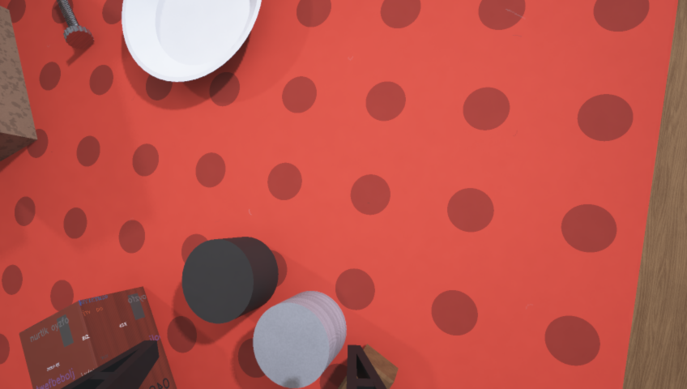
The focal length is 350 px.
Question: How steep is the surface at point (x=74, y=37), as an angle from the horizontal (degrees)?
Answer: approximately 90°

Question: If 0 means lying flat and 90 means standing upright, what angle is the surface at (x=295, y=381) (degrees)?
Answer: approximately 0°

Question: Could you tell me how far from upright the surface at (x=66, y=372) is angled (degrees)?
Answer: approximately 90°

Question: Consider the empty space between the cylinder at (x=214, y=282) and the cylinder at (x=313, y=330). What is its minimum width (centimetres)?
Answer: approximately 0.8 centimeters

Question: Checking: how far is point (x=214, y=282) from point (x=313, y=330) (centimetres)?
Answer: approximately 5.1 centimeters

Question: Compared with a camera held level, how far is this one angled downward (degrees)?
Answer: approximately 73°

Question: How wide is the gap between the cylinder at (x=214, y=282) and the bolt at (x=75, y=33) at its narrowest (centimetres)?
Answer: approximately 15.6 centimeters

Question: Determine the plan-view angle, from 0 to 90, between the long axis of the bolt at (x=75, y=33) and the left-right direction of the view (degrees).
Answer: approximately 59°

